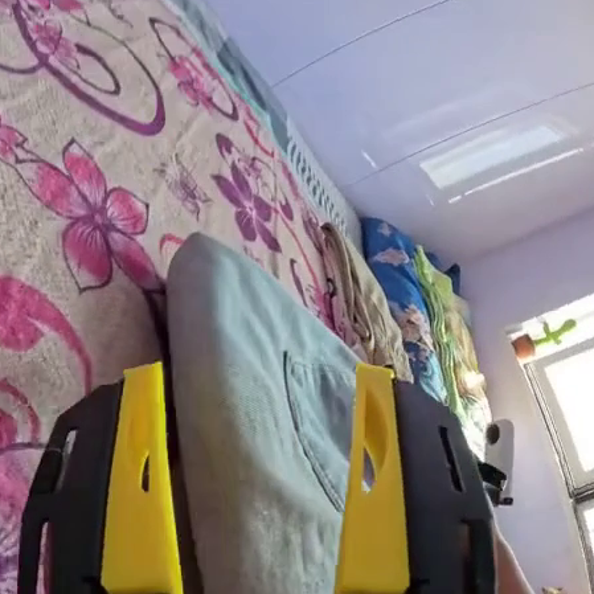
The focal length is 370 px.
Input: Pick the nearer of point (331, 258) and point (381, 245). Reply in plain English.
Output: Out of point (331, 258) and point (381, 245), closest to the camera is point (331, 258).
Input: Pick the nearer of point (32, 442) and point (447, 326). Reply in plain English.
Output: Out of point (32, 442) and point (447, 326), closest to the camera is point (32, 442).
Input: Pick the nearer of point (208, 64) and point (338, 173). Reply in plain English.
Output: Out of point (208, 64) and point (338, 173), closest to the camera is point (208, 64).
